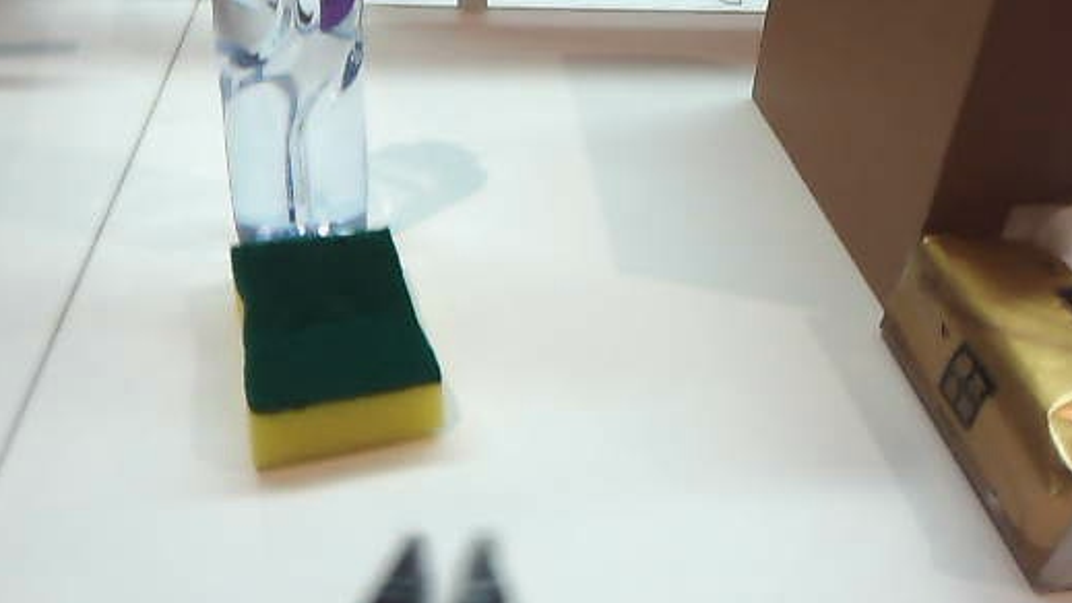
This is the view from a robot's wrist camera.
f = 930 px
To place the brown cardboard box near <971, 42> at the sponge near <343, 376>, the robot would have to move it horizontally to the left in the image.
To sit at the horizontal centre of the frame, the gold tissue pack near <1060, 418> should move left.
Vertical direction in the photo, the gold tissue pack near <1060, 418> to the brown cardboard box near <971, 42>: up.
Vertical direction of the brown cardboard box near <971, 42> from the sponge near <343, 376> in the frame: up
